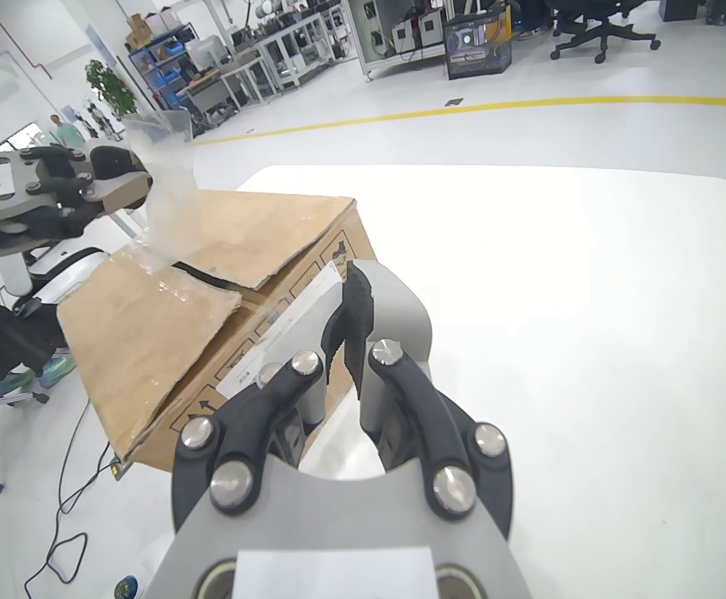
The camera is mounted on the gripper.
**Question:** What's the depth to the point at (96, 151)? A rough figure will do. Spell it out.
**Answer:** Twenty-three centimetres

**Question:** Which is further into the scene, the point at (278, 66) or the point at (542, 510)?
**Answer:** The point at (278, 66)

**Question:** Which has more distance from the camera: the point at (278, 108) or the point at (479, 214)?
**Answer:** The point at (278, 108)

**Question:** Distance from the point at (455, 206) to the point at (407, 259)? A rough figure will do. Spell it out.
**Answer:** Twelve centimetres

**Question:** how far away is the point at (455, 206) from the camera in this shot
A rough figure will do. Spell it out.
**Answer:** Forty-five centimetres

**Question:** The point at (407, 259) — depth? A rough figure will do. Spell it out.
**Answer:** Forty-two centimetres

